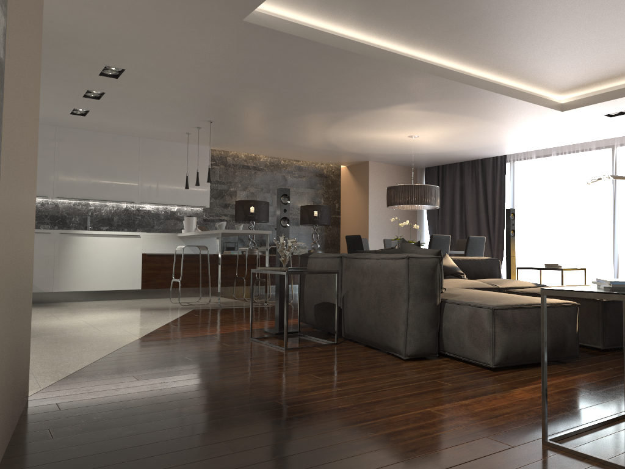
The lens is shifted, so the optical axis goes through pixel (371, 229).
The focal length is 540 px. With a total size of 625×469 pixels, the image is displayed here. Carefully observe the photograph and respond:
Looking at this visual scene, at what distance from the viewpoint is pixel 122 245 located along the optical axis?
7874 millimetres

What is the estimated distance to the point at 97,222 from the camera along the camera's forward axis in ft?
27.2

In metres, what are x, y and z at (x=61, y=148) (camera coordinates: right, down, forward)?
(-4.47, -1.17, 7.75)

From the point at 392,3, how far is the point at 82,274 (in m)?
5.87

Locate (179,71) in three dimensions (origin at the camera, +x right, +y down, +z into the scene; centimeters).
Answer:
(-192, -157, 537)

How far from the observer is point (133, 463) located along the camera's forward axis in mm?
1733

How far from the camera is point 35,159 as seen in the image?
2.50 m

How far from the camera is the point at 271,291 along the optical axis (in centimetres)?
932

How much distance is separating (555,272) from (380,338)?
6386mm

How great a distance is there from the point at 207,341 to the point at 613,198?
6871mm

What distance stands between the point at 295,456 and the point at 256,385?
105cm

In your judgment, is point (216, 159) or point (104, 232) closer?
point (104, 232)

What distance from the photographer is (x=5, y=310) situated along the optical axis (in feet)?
5.72

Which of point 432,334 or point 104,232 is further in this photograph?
point 104,232

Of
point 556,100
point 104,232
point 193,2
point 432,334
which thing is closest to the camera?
point 432,334

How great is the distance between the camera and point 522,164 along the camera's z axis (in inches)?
387

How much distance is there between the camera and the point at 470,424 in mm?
2173

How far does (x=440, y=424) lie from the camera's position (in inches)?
85.4

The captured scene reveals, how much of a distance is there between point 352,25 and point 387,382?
3192 mm

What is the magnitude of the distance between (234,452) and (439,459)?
69 cm

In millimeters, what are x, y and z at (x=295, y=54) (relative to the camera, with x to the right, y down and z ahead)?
(-689, -1587, 4887)

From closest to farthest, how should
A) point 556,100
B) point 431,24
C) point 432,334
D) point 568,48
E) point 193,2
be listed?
point 432,334 → point 193,2 → point 431,24 → point 568,48 → point 556,100

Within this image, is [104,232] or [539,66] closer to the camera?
[539,66]
